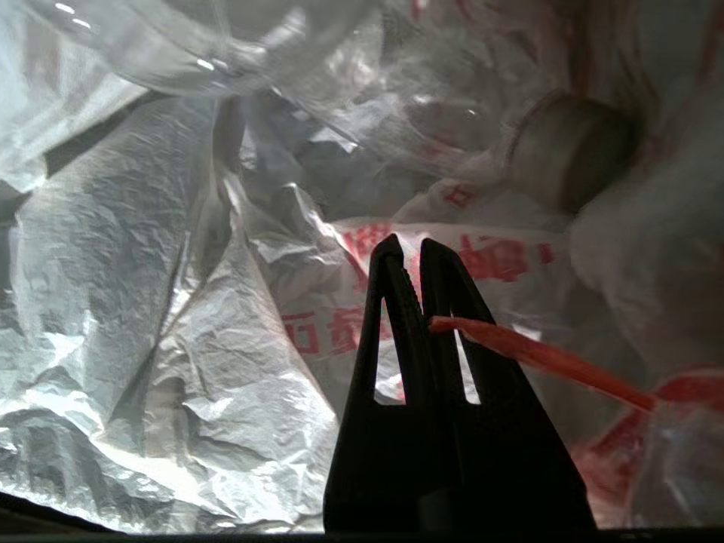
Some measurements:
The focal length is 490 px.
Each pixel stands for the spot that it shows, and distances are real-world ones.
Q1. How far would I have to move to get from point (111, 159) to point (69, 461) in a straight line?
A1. 0.118 m.

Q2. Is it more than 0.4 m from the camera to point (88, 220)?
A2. No.

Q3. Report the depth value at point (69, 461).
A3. 0.180 m.

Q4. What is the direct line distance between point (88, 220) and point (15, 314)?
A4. 0.042 m.

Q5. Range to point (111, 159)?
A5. 0.200 m.

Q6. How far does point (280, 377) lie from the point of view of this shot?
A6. 0.181 m.

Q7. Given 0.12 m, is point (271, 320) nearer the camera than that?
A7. No.

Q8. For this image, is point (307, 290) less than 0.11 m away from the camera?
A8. No.

